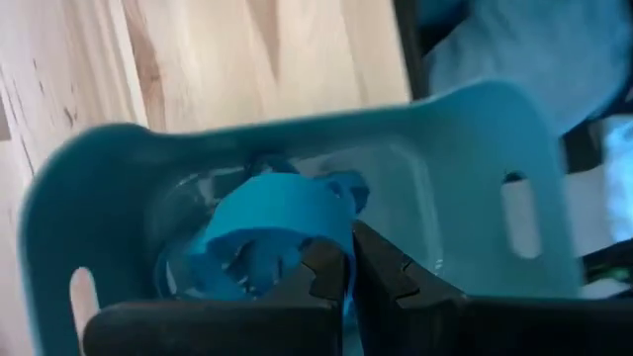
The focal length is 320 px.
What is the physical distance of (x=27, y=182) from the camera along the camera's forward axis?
0.223 m

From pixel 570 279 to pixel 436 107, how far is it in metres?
0.133

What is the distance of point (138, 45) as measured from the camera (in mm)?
243

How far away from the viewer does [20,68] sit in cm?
22.3

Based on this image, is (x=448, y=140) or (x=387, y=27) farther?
(x=387, y=27)

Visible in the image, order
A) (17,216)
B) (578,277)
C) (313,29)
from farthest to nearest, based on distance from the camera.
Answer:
(313,29), (17,216), (578,277)

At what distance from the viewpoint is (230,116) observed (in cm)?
26.0

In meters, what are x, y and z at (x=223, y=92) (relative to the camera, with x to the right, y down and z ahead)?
(-0.077, -0.072, 0.259)

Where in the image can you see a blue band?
(272, 214)

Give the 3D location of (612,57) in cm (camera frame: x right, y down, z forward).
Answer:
(40.4, -16.9, 43.7)

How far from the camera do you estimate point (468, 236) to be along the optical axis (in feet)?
0.864

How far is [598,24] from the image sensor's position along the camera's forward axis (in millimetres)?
420

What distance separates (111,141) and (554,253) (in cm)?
25.6

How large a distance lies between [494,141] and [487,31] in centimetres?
32.6

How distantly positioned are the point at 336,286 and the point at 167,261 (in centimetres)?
22.2

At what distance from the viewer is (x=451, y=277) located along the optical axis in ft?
0.930

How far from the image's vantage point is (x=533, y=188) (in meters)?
0.200

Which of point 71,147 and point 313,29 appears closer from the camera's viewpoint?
point 71,147
